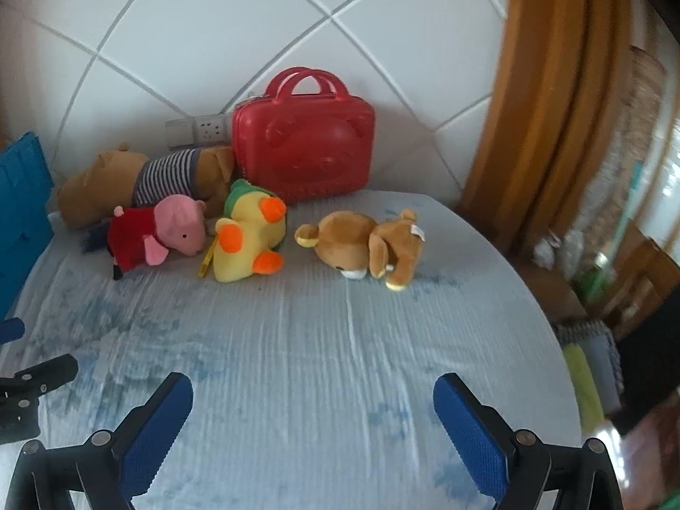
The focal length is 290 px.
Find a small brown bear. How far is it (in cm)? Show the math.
Pixel: (363, 242)
Opposite edges: (301, 225), (420, 254)
Apparent size = sqrt((420 - 301)^2 + (254 - 225)^2) = 122 px
Physical size: about 18.5 cm
Depth = focal length * physical size / apparent size = 290 * 18.5 / 122 = 44.0 cm
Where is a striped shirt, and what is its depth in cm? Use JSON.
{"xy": [148, 178], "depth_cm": 52.3}
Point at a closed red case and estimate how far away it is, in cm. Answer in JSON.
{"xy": [304, 144], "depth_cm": 51.3}
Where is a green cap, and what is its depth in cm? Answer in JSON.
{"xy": [238, 192], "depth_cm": 47.2}
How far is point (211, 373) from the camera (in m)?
0.369
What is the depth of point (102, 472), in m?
0.051
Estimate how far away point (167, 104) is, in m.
0.570
